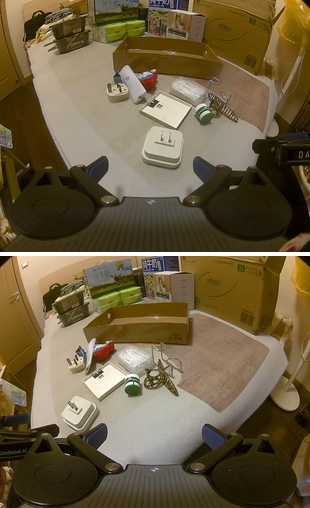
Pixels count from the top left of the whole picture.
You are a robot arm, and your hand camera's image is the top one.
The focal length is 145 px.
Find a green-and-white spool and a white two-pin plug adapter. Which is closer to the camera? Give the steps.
Green-and-white spool: at (204, 113), depth ~ 28.1 cm
White two-pin plug adapter: at (163, 149), depth ~ 21.8 cm
Compare the depths: 21.8 < 28.1
Closer to the camera: white two-pin plug adapter
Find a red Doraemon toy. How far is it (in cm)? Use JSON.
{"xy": [148, 79], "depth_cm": 33.5}
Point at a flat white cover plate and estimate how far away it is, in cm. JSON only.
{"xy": [166, 109], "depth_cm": 31.6}
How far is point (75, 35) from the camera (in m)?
0.541
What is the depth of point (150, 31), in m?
0.768
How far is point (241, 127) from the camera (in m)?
0.291
